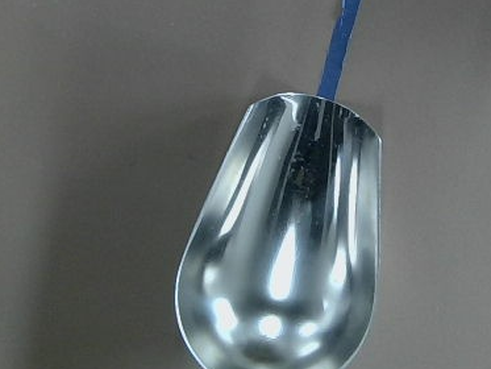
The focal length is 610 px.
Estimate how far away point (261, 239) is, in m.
0.304
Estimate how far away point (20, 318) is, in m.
0.332
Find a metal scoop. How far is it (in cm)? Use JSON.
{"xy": [279, 260], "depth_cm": 30.3}
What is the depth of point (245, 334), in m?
0.296
